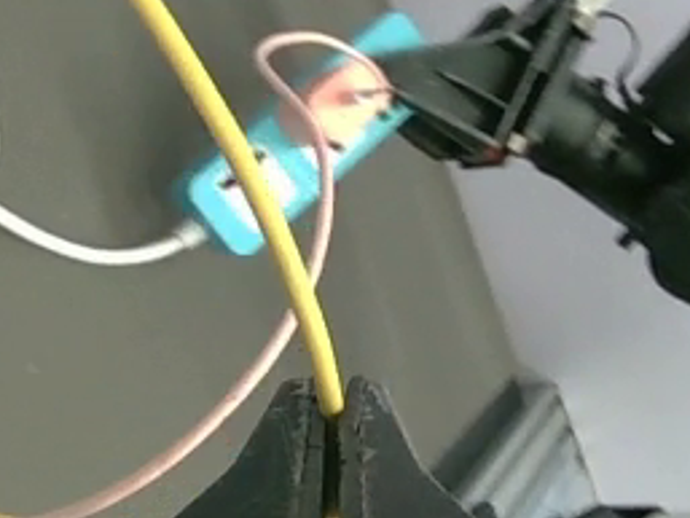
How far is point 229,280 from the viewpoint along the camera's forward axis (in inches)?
23.79

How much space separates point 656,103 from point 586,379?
0.41 meters

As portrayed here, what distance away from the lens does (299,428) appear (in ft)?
0.40

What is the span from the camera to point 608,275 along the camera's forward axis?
3.047 ft

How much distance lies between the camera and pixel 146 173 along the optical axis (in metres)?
0.57

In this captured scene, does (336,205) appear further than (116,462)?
Yes

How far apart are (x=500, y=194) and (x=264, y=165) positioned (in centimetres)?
43.7

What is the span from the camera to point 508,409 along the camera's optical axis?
91.0 cm

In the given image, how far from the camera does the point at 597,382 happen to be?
0.96 m

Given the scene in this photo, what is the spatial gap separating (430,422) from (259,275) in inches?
8.23

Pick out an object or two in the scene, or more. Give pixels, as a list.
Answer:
- yellow cable [173,52]

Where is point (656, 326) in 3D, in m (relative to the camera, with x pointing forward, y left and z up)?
(0.924, -0.273, -0.059)

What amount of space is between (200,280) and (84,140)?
10.2cm

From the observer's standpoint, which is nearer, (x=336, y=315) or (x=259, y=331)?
(x=259, y=331)

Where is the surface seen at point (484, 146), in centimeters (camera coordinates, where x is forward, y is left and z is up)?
(57.8, -7.6, 6.2)

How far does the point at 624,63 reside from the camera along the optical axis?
0.87 m

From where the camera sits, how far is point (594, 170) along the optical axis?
0.62 m
